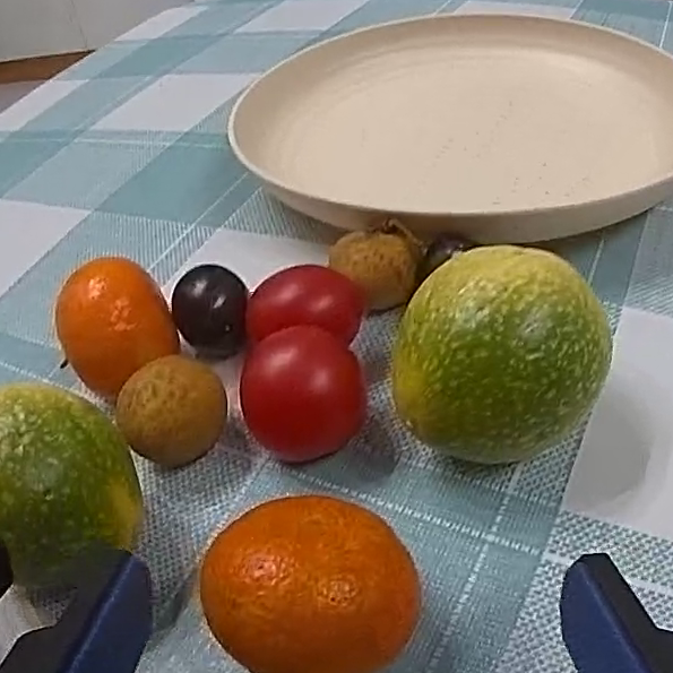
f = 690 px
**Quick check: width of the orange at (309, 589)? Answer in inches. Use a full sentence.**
Side to side, the width of the orange at (309, 589) is about 1.4 in.

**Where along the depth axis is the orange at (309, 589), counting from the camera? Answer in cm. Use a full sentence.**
The camera is separated from the orange at (309, 589) by 10.9 cm.

